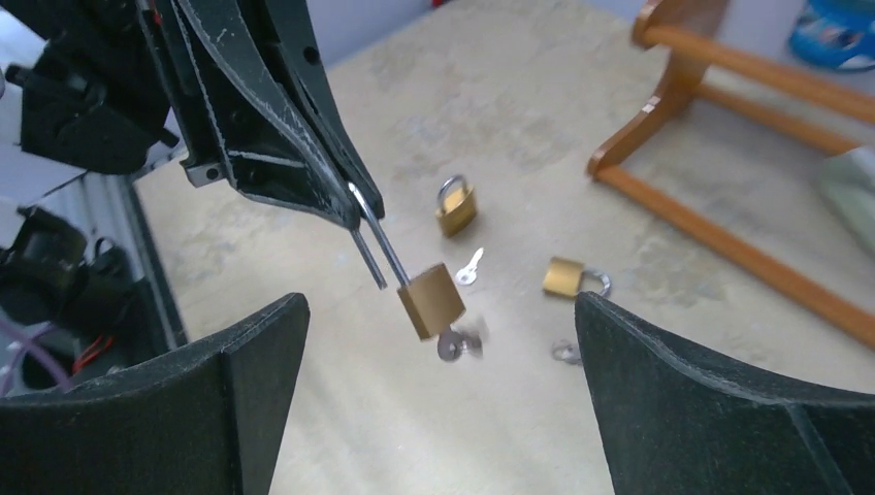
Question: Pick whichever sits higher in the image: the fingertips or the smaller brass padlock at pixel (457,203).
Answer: The smaller brass padlock at pixel (457,203) is higher in the image.

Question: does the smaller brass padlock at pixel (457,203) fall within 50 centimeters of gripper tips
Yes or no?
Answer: yes

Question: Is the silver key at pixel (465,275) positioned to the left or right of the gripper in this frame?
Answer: Right, as far as I can tell.

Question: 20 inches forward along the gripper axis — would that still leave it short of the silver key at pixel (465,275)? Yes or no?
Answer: no

